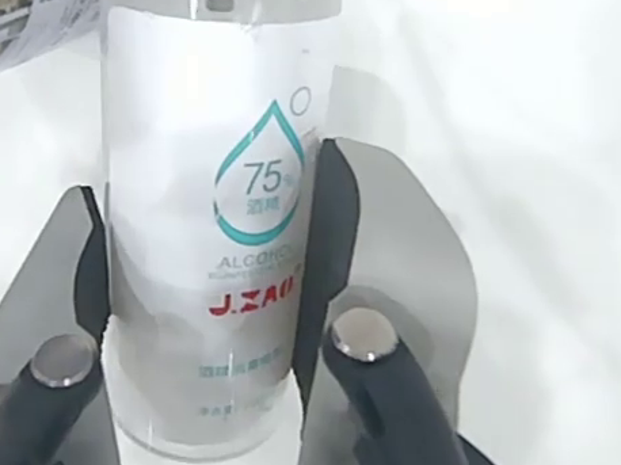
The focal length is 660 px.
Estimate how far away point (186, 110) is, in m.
0.092
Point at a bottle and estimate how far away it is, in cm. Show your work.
Location: (218, 22)
Edges: (105, 7), (333, 37)
Size in the image = sqrt((333 - 105)^2 + (37 - 7)^2) = 230 px
True size: about 3.3 cm
Distance = focal length * true size / size in the image = 660 * 3.3 / 230 = 9.5 cm
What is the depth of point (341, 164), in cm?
10.8
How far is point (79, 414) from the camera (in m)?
0.079
